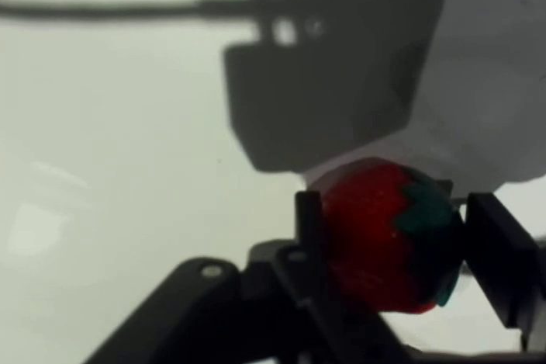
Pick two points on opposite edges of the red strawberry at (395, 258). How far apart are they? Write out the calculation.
True span ≈ 4.2 cm
Edge pixels: (390, 162), (398, 312)
Apparent span = sqrt((398 - 390)^2 + (312 - 162)^2) = 150 px
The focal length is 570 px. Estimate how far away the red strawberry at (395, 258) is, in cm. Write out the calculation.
Distance from the camera = focal length * true span / apparent span = 570 * 4.2 / 150 = 16.0 cm
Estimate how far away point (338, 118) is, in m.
0.175
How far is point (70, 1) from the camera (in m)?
0.157
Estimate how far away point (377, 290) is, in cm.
15.3
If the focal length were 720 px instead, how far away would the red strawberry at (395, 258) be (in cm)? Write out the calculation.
Distance from the camera = focal length * true span / apparent span = 720 * 4.2 / 150 = 20.2 cm
